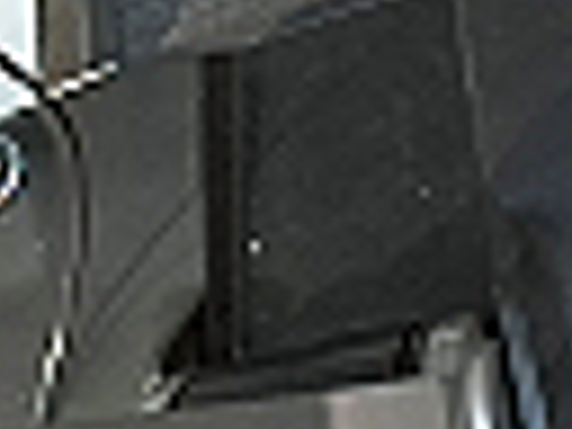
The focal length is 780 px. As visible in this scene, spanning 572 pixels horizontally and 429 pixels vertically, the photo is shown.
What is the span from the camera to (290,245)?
51.8cm

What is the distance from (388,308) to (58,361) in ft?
0.751

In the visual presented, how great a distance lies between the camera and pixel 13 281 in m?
0.587

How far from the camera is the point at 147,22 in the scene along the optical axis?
0.937 m

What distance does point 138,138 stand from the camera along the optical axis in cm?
57.0

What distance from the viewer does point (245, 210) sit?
21.44 inches

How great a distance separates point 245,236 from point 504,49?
211 millimetres

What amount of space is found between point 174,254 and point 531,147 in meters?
0.242

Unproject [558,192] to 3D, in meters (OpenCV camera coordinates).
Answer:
(0.150, -0.012, 0.412)

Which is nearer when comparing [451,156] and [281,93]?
[451,156]

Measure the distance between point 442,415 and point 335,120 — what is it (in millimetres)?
272

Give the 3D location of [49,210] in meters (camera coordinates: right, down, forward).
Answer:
(-0.166, -0.004, 0.589)

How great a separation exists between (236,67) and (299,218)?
13.9 centimetres

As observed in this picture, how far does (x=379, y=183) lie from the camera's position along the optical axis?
500 mm

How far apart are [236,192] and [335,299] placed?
0.367 ft

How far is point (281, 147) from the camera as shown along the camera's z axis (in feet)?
1.813

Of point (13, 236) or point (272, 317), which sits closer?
point (272, 317)

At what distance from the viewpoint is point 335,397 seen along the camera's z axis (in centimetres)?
26.6

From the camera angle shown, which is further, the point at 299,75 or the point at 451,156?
the point at 299,75

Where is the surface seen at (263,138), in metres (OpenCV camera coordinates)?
(-0.014, -0.054, 0.563)

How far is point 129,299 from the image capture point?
21.04 inches
